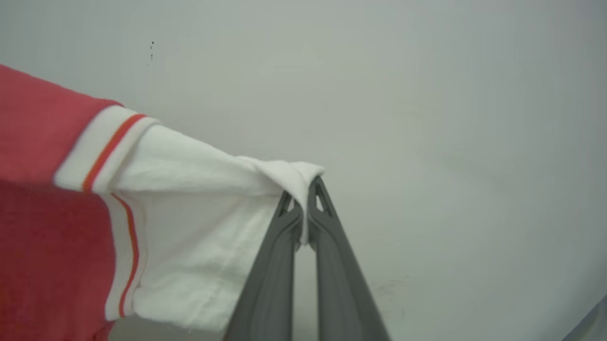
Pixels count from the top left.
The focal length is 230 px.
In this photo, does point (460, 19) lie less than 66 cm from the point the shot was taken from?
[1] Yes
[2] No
[1]

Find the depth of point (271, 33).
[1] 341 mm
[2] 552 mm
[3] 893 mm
[1]

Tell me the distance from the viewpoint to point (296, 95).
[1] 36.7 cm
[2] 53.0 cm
[1]

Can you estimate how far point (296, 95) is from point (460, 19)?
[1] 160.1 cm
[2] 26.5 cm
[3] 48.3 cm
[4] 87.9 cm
[2]

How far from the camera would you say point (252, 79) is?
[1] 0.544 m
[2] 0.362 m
[2]

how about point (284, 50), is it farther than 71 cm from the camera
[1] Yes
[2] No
[2]

